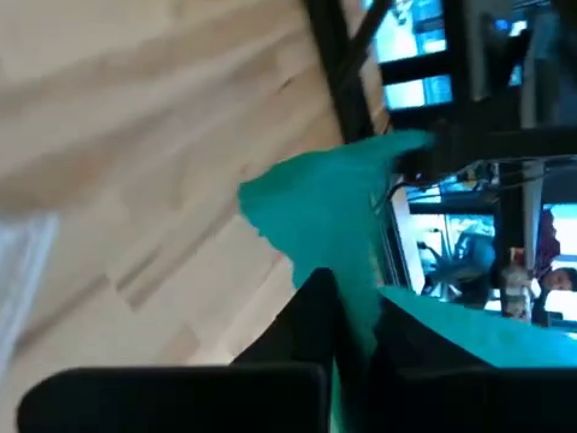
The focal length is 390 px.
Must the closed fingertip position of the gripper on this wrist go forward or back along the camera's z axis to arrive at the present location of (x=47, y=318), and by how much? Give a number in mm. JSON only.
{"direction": "forward", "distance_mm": 150}

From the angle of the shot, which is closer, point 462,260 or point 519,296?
point 519,296

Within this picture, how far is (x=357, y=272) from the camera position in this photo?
9.9cm

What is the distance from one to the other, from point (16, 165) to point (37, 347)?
0.117 metres

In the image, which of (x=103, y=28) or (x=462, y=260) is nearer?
(x=103, y=28)

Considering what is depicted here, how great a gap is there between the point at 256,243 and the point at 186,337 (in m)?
0.124

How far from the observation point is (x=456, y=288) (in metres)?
3.142

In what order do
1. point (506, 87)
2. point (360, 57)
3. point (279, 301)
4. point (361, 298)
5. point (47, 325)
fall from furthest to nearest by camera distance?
1. point (506, 87)
2. point (360, 57)
3. point (279, 301)
4. point (47, 325)
5. point (361, 298)

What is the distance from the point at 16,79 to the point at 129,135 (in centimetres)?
7.9

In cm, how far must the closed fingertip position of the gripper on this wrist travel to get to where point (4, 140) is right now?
23.6

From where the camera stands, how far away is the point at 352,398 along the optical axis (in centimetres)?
8.1

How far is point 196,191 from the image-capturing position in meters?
0.359

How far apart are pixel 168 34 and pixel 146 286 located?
21.3 centimetres

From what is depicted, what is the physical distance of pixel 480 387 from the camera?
0.116 ft

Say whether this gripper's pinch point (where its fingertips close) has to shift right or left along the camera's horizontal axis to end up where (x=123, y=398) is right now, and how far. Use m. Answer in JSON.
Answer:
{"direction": "left", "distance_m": 0.029}

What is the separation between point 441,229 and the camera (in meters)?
3.392

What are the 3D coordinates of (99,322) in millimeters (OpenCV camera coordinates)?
(-139, 78, 287)

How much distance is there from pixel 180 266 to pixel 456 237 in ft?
10.923

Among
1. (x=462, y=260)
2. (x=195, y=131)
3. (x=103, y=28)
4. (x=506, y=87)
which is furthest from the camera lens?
(x=462, y=260)

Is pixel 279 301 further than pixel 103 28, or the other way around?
pixel 279 301

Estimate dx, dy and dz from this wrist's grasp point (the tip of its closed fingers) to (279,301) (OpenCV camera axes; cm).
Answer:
(-2.4, 8.1, 35.2)

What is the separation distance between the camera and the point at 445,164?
0.505 m

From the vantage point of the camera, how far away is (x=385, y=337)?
6.7 centimetres

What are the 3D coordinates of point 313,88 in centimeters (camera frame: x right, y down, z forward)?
(3.3, -16.9, 51.4)

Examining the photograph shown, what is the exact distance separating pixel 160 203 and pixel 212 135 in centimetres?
8.8

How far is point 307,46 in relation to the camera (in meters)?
0.503

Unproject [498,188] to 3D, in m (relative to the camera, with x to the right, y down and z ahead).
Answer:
(0.452, -0.061, 0.823)
